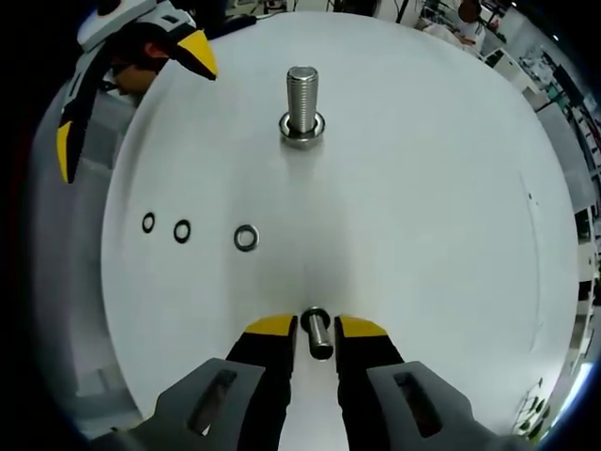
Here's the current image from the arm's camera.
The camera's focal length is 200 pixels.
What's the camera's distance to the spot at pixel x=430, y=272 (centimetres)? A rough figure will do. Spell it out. Thirteen centimetres.
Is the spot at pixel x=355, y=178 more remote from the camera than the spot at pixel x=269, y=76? No.
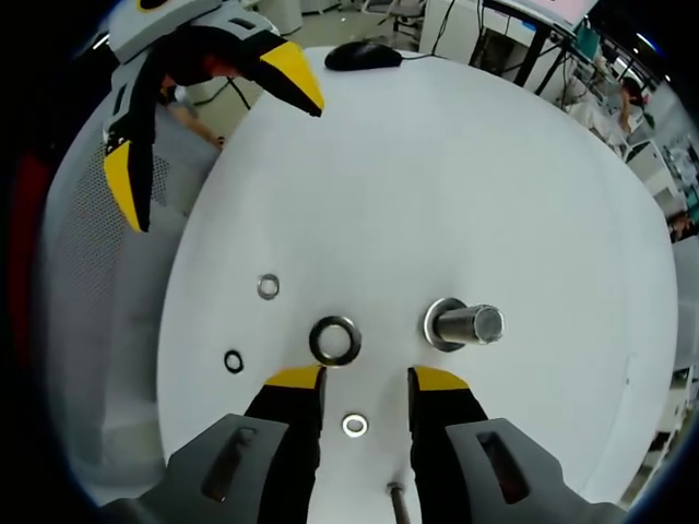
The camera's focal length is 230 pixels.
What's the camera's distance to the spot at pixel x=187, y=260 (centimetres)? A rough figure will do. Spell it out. Seventeen centimetres.
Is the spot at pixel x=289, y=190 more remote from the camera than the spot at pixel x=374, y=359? Yes.
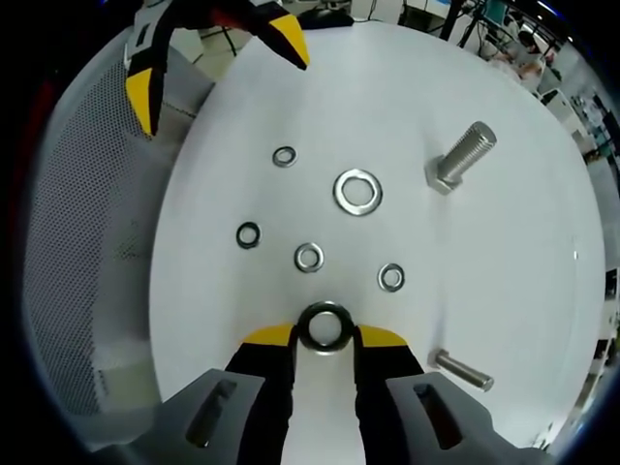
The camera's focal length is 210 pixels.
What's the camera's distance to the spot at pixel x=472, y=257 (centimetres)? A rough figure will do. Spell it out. Thirteen centimetres.
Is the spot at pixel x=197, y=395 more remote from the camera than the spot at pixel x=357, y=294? No.
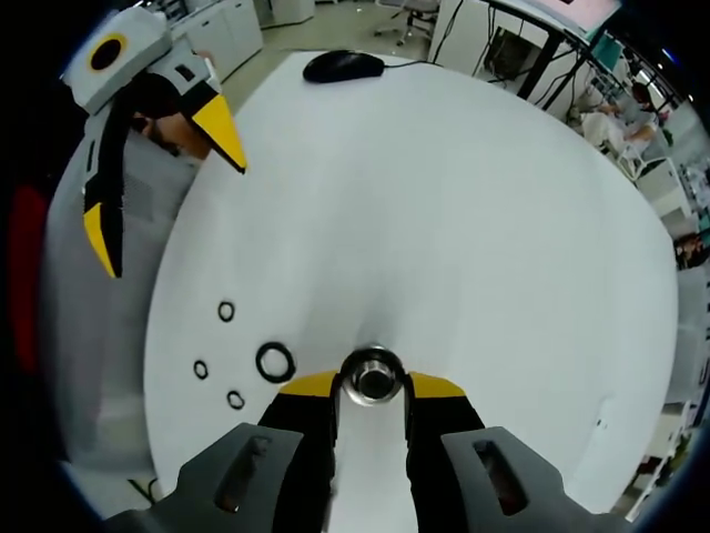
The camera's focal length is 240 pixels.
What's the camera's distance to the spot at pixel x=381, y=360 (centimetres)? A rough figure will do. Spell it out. Twelve centimetres.
